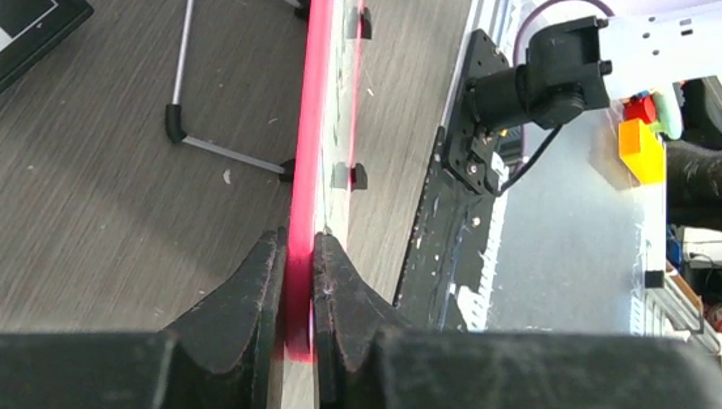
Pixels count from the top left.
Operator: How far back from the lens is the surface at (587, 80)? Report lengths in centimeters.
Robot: 52.4 centimeters
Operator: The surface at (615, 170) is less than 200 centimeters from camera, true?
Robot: yes
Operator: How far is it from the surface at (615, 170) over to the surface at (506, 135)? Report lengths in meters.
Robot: 0.336 meters
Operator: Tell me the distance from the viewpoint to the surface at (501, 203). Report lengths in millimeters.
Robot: 658 millimeters
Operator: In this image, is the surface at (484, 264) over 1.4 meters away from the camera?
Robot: no
